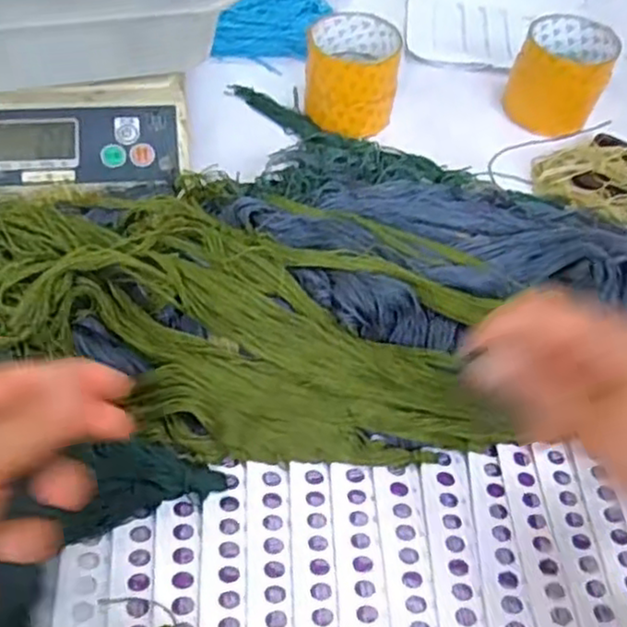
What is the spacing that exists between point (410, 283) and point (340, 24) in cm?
30.4

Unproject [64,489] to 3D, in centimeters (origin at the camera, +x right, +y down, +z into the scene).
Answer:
(-10.5, 7.4, 29.3)

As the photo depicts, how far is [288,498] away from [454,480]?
0.104 meters

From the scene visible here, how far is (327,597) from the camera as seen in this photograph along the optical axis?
389 millimetres

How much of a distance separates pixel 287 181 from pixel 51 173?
181mm

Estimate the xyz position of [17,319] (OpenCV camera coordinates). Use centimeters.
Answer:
(-16.8, 0.3, 39.2)

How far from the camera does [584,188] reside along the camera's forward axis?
1.961 feet

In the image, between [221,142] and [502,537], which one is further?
[221,142]

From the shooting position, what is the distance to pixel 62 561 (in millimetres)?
386

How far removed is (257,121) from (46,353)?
33.6 centimetres

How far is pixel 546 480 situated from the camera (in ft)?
1.439

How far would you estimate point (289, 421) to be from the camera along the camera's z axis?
16.79 inches

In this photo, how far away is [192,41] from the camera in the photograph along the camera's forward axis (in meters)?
0.535

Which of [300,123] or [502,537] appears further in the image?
[300,123]

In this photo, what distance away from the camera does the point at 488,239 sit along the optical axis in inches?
19.59

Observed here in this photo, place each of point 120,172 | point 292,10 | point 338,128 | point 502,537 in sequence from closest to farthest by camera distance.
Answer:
point 502,537
point 120,172
point 338,128
point 292,10

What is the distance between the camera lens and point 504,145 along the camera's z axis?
63.5cm

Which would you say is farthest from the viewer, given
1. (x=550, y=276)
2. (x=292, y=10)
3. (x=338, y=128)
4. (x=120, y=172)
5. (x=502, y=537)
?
(x=292, y=10)

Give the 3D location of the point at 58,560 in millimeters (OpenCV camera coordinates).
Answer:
(-142, 138, 388)

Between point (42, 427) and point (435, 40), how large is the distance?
0.621m

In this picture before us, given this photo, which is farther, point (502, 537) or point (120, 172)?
point (120, 172)

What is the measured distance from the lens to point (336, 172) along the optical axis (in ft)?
1.841

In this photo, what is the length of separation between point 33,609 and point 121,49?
0.388 m
